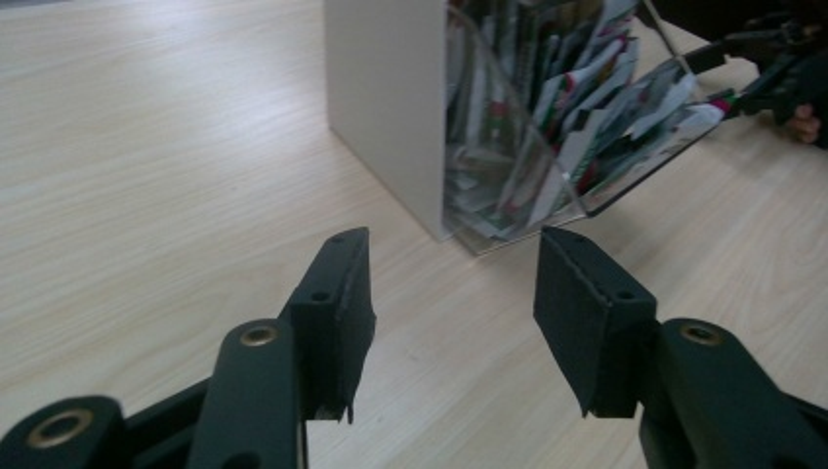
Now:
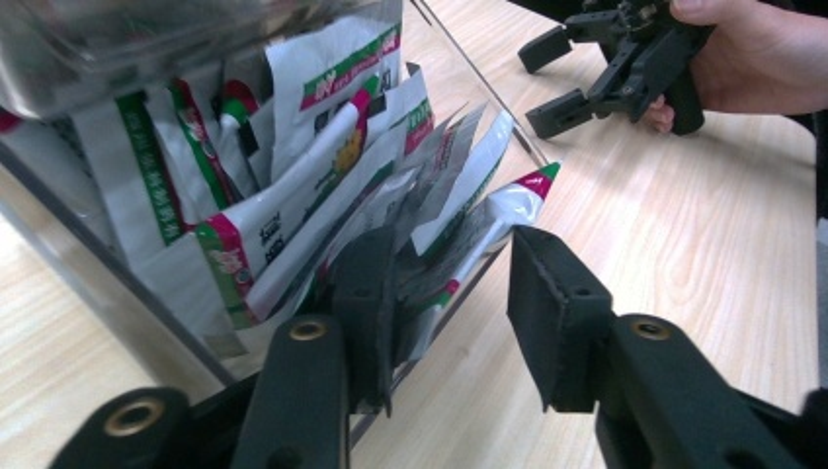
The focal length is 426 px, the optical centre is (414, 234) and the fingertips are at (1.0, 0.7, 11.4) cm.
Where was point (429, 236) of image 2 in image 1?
[645, 126]
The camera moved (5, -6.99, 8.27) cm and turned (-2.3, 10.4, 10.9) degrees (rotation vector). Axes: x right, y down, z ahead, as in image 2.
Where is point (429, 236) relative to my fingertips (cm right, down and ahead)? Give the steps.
Match in image 1: (645, 126)
Lens distortion: small
With the camera's turn undone = (645, 126) rotated by (2.3, -10.4, -10.9) degrees = (532, 84)
Parallax in y = 84 - 236 = -152 px
Pixels from centre = 84 - 234 = -150 px
Depth = (focal length * move down - pixels from centre * move ahead) / parallax = (426 * (-6.99) - (-150) * 8.27) / (-152) = (-2977.74 - (-1240.5)) / (-152) = -1737.24 / (-152) = 11.4 cm
Right of the camera = (x - centre x) * depth / focal length = (429 - 414) * 11.4 / 426 = 0.4 cm
Down from the camera = (y - centre y) * depth / focal length = (236 - 234) * 11.4 / 426 = 0.1 cm
From the fingertips = (right, down, depth) - fingertips = (0.4, 0.1, 11.4) - (1.0, 0.7, 11.4) = (-0.6, -0.6, 0.0) cm
Is that point where the fingertips would close? yes
